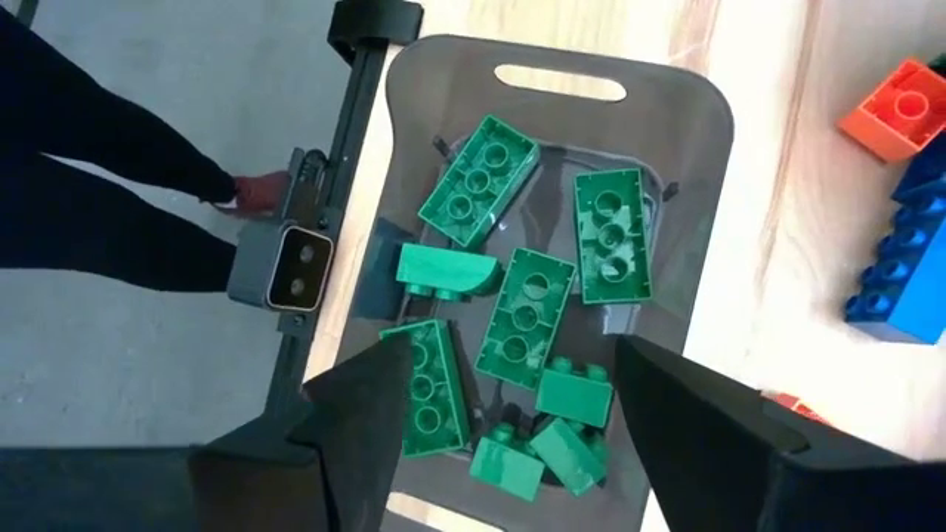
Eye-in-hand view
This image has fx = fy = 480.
Robot self-check: advance 50 mm in gripper direction; still short of the grey translucent bin near column 708, row 135? Return a boolean.
true

Do I correct left or right to get aligned with the grey translucent bin near column 708, row 135?
right

From the end effector's own viewpoint, up or down to point at the grey translucent bin near column 708, row 135?
up

